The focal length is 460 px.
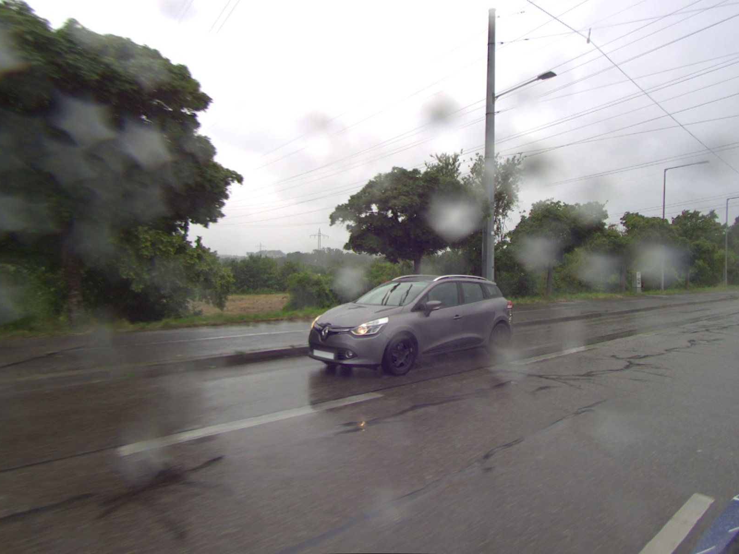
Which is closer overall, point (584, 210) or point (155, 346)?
point (155, 346)

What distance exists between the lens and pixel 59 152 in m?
8.15

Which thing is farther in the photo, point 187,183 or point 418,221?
point 418,221

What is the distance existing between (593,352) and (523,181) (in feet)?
48.9

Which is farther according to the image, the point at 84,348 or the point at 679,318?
the point at 679,318

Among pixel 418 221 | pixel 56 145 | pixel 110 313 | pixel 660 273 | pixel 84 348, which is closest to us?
pixel 84 348

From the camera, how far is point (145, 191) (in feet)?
31.0

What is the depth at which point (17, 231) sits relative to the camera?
8.85 m

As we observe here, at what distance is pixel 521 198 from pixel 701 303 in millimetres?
10998

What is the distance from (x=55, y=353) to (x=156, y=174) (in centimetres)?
384

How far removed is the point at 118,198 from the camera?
370 inches

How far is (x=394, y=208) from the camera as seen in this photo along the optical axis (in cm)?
1483

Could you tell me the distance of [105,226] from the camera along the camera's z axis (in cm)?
958

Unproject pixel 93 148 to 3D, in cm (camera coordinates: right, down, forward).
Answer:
(-510, -229, 860)

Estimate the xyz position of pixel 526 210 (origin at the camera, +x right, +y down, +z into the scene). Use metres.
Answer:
(7.72, -3.14, 22.19)

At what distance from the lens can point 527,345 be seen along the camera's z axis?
9156 mm

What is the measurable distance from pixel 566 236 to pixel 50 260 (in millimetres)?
19298

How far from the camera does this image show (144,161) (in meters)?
9.56

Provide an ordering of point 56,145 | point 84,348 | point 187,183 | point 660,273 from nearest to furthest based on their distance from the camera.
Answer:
point 84,348 → point 56,145 → point 187,183 → point 660,273

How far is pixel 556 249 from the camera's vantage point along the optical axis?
21.8m

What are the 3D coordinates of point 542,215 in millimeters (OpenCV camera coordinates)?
(7811, -2661, 20368)

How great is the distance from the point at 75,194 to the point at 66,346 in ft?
9.14

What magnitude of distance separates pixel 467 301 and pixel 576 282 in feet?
102
